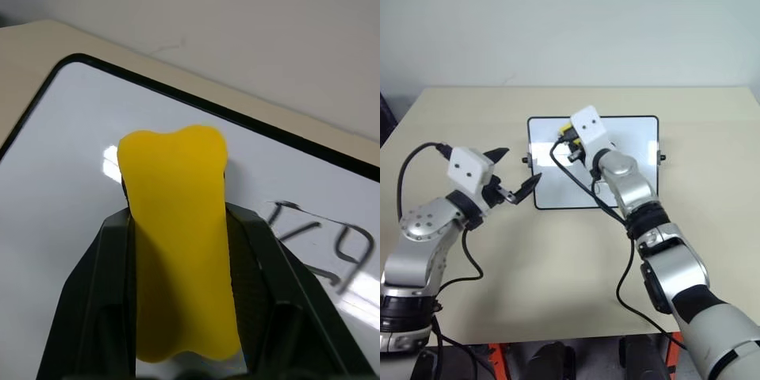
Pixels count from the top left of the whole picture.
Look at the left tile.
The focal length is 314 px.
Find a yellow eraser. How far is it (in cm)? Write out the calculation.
Location: (175, 174)
Endpoints: (169, 133), (191, 351)
Size in the image = √((191 − 169)² + (351 − 133)²) = 219 px
Real size ≈ 6.5 cm
Distance from the camera = focal length × real size / size in the image = 314 × 6.5 / 219 = 9.3 cm
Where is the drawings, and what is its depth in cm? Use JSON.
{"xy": [339, 244], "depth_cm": 10.4}
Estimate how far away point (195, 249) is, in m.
0.090
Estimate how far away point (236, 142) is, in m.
0.120
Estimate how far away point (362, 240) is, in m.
0.102
